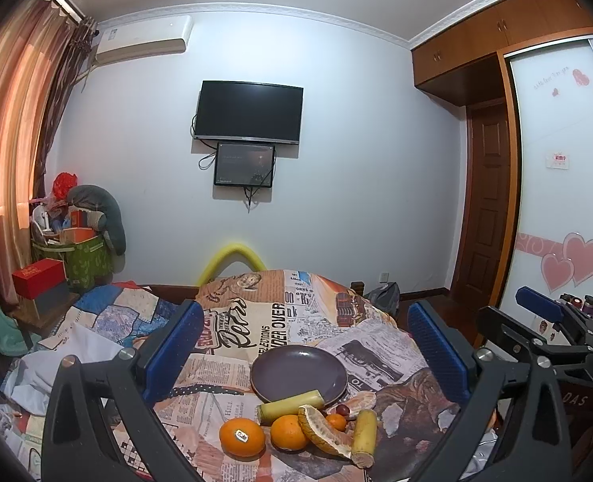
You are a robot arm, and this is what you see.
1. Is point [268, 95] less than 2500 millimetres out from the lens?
Yes.
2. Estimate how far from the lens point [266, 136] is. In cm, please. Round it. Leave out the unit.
153
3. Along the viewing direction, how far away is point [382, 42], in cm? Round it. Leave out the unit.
159
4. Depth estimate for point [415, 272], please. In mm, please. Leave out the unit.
2156
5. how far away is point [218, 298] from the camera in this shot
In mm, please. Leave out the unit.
847
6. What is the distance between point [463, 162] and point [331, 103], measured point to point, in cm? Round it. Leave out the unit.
150
